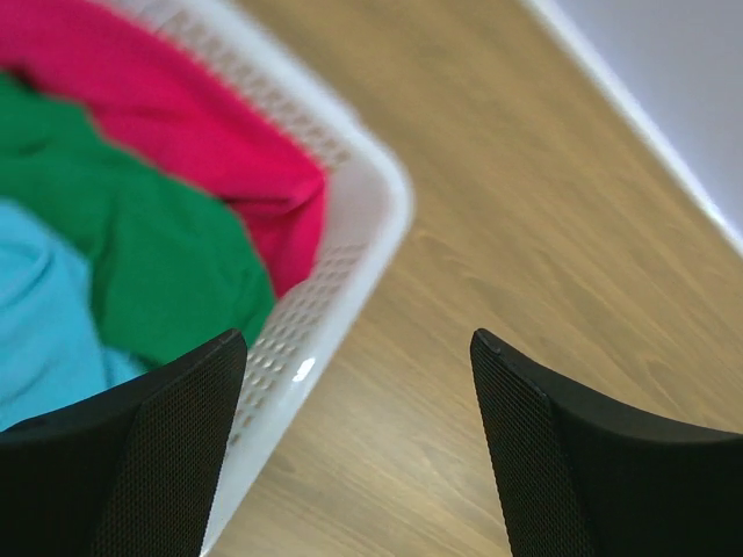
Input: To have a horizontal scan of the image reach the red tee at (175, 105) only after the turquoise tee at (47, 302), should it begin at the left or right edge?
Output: left
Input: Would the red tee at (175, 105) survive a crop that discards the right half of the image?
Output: yes
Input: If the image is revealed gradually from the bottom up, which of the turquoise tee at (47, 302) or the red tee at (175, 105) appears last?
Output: the red tee
